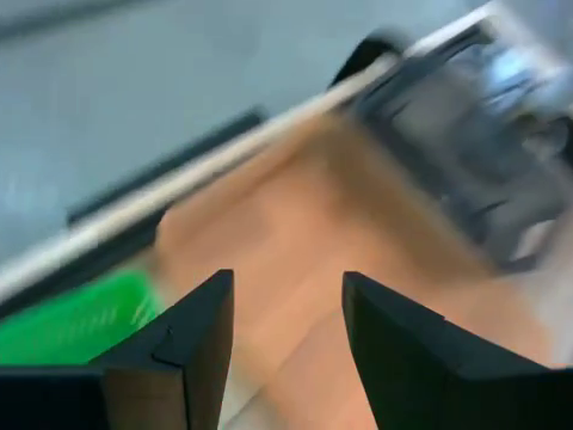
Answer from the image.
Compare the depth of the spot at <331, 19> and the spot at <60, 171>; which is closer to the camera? Looks like the spot at <60, 171>.
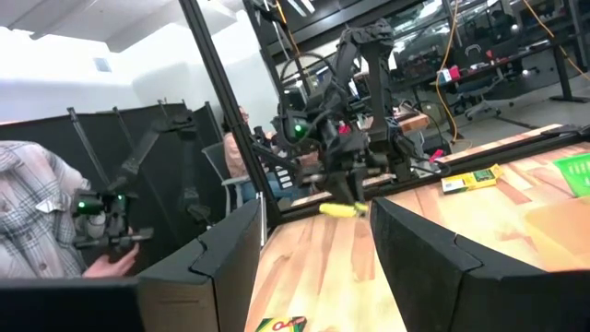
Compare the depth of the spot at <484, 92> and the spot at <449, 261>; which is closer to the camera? Looks like the spot at <449, 261>.
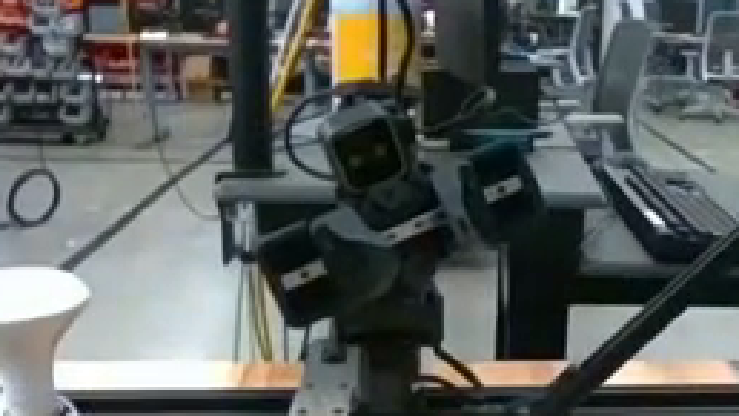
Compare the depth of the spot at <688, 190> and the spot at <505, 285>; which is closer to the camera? Looks like the spot at <505, 285>.
